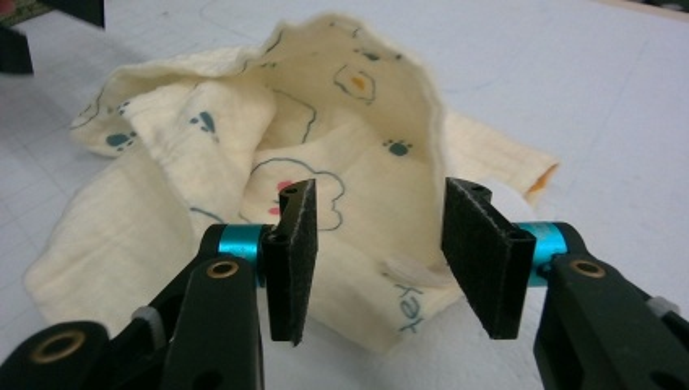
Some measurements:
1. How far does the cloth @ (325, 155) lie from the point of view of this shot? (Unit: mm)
Looks like 194 mm.
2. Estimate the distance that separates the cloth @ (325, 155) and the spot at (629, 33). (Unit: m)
Around 0.277 m.
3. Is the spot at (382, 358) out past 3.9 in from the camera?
yep
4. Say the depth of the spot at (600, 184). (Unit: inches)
That's 7.2 in.
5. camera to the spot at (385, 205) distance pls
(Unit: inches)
It's roughly 6.7 in from the lens.
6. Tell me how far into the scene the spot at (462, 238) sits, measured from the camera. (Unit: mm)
The spot at (462, 238) sits about 91 mm away.
